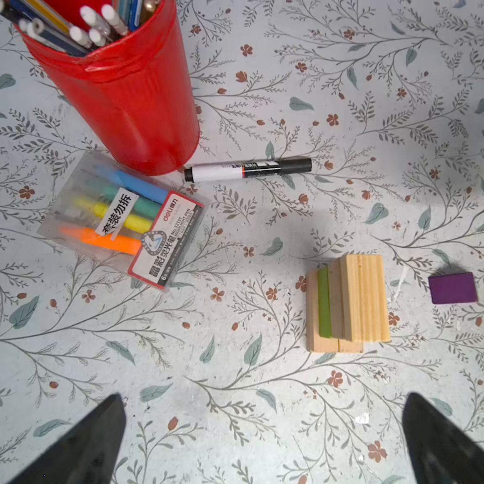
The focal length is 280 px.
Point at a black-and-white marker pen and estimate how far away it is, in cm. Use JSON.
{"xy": [292, 165], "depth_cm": 32.5}
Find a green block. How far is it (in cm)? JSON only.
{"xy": [325, 330], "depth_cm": 25.5}
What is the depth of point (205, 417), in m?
0.272
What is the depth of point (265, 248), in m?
0.315
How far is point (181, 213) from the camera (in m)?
0.295
